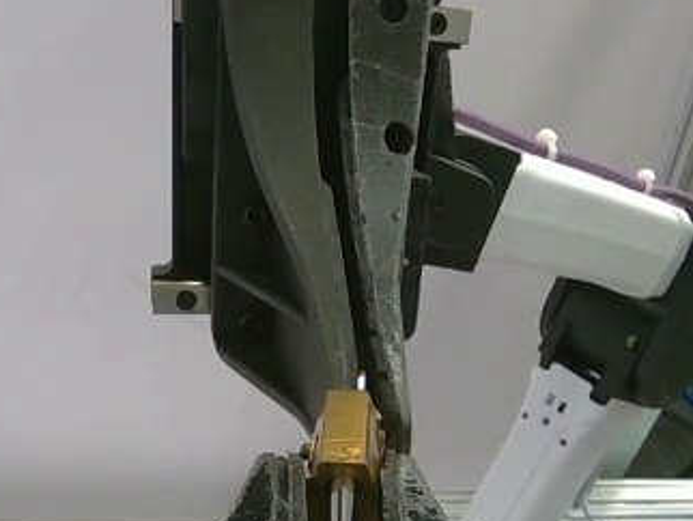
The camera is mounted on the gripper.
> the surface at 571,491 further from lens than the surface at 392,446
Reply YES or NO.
YES
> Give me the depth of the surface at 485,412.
35.8 inches
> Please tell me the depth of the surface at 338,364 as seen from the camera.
6.9 inches
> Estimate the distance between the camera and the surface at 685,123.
31.4 inches
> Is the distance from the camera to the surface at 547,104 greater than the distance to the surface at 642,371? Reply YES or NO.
YES
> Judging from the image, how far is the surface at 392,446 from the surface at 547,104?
25.3 inches
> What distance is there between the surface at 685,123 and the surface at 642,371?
14.8 inches
